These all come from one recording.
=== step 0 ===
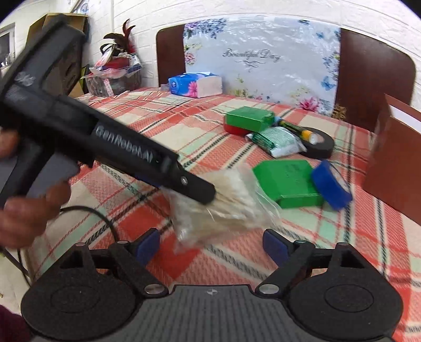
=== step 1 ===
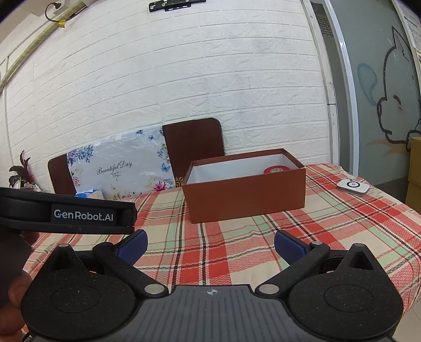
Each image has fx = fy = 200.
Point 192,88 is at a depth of 67.1 centimetres.
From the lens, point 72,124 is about 67.6 centimetres away.
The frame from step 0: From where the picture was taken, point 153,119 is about 38.2 centimetres away.
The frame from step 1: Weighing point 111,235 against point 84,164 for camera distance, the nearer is point 111,235.
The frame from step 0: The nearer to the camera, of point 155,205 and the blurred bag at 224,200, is the blurred bag at 224,200.
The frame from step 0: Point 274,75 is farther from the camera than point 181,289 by 38.8 centimetres.
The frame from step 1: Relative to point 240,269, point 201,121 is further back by 40.1 centimetres.
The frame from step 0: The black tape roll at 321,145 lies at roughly 26.4 centimetres from the camera.
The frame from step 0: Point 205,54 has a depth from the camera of 51.7 centimetres.
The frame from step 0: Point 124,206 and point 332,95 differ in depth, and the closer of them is point 124,206.
